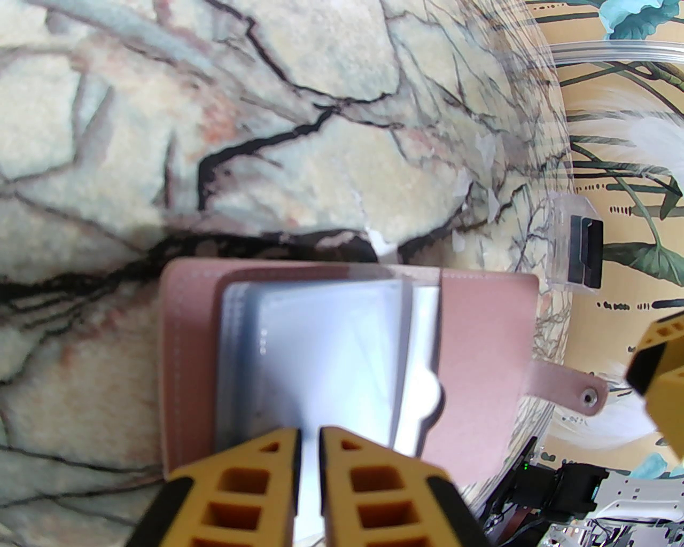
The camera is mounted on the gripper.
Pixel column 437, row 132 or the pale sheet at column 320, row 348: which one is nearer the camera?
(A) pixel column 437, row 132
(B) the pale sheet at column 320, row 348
B
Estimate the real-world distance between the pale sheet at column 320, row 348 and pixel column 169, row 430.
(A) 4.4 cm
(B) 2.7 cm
A
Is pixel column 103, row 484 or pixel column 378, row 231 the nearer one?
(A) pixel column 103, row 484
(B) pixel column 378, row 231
A
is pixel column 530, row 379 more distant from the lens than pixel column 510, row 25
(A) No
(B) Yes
A
